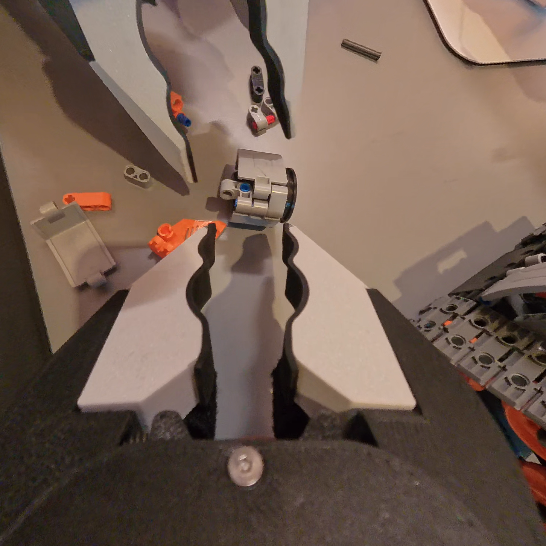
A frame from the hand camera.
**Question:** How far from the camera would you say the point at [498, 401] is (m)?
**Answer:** Somewhere near 0.187 m.

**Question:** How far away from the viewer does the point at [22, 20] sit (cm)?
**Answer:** The depth is 17.2 cm.

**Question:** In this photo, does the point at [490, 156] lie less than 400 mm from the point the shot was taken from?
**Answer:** yes

